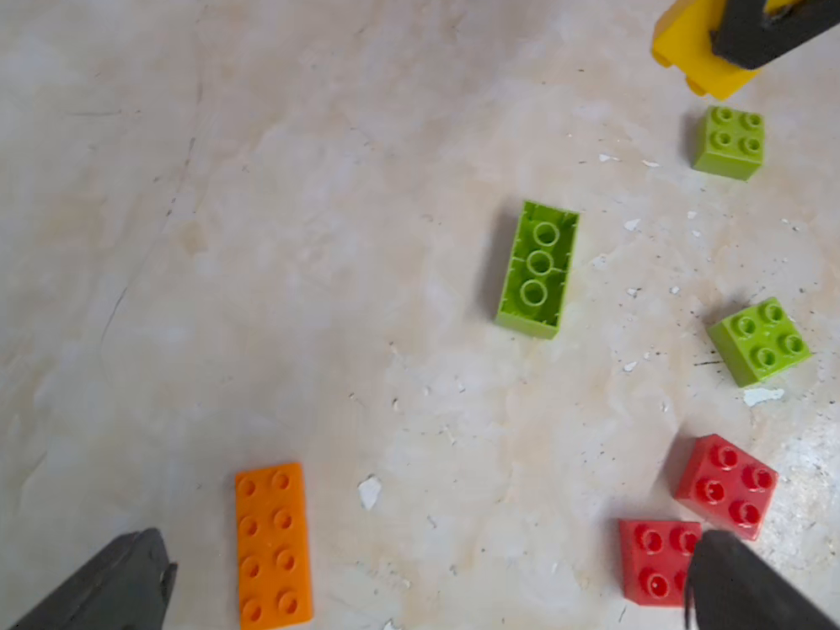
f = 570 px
Taking image rows numbered from the bottom, is the row of the lime-green brick @ x=543, y=243 minus the row of the orange brick @ x=273, y=528 negative or positive? Format: JSON
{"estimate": "positive"}

With y growing downward, would a filter keeping objects whose y is smaller than the y of the lime-green brick @ x=543, y=243 keep the orange brick @ x=273, y=528? Format: JSON
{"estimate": "no"}

Hand placement for shoving the lime-green brick @ x=543, y=243 away from the gripper: right or left side of it, from the camera's view? Format: JSON
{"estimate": "left"}

If I tell a helper to swap the lime-green brick @ x=543, y=243 with the orange brick @ x=273, y=528, in which direction would they carry the orange brick @ x=273, y=528 across the image, right or left? Format: JSON
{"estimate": "right"}

